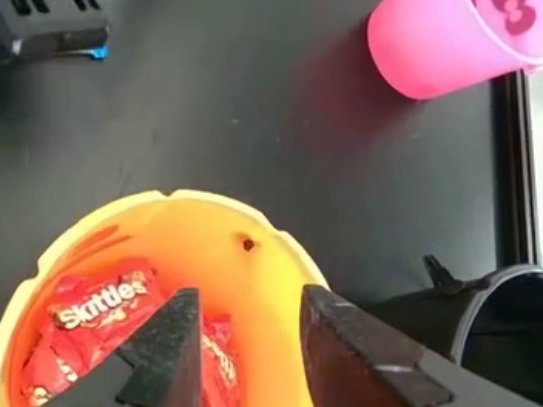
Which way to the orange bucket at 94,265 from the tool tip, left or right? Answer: left
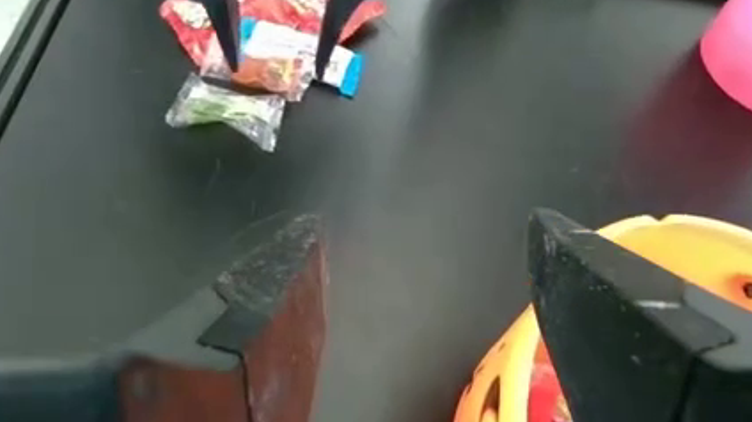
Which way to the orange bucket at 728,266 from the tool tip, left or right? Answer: right
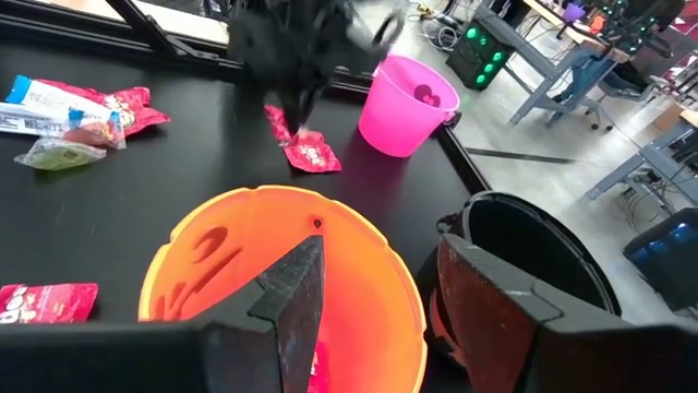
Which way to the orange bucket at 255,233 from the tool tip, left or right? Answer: left
